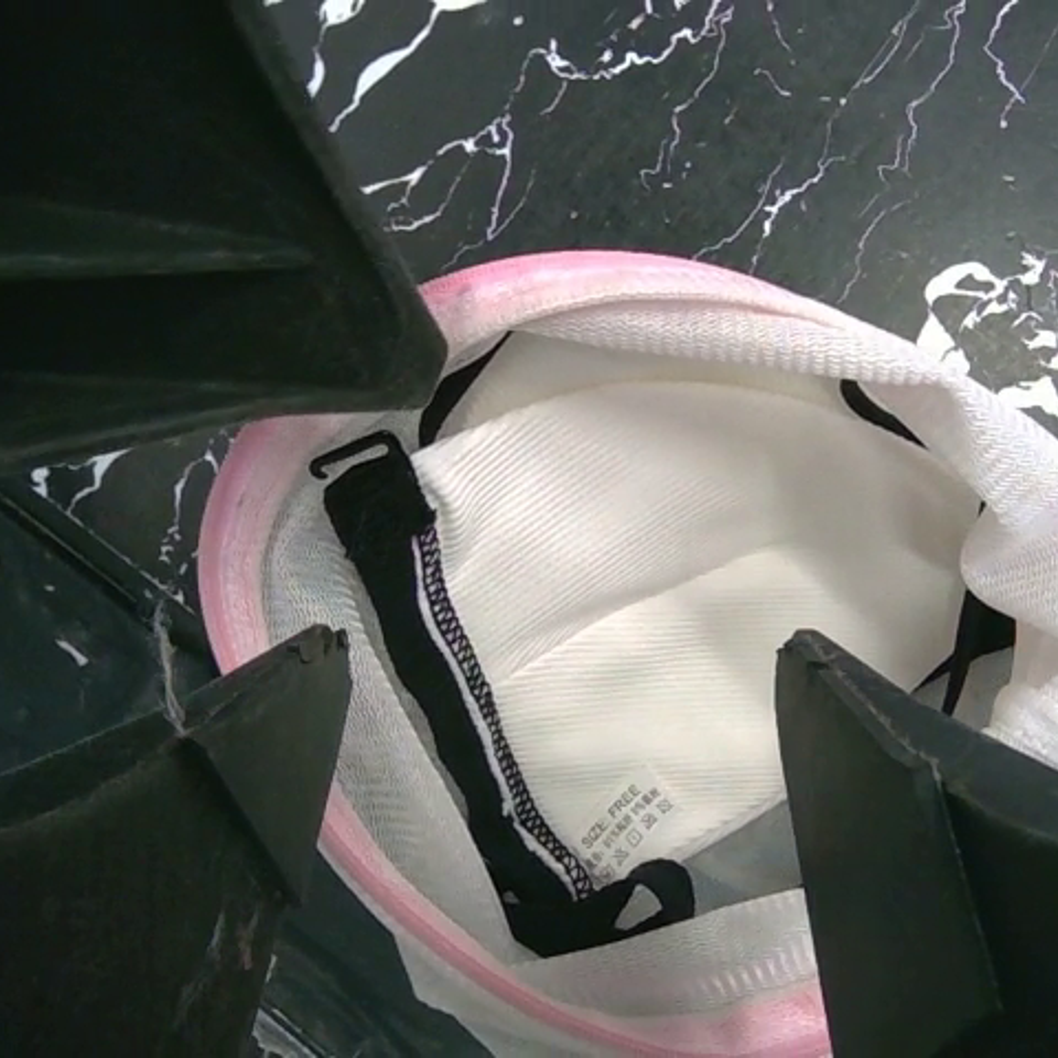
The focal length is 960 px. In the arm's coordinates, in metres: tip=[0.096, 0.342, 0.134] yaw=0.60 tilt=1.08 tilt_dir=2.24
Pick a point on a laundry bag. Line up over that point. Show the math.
Laundry bag: pixel (691, 474)
Going straight down, the gripper lands at: (612, 678)
Gap right in the image ≈ 0.020 m
Gap up in the image ≈ 0.042 m
Image right, in the arm's axes = (cos(yaw), sin(yaw)) = (cos(0.60), sin(0.60)) = (0.825, 0.565)
Image up, in the arm's axes = (-sin(yaw), cos(yaw)) = (-0.565, 0.825)
Move = gap right × image right + gap up × image up = 0.020 × (0.825, 0.565) + 0.042 × (-0.565, 0.825) = (-0.007, 0.046) m
Goal = tip + move = (0.096, 0.342) + (-0.007, 0.046) = (0.089, 0.388) m
Distance to move = √((-0.007)² + 0.046²) = 0.047 m
Lined up before the move (within 0.02 m)? 0.047 ≥ 0.02, so no
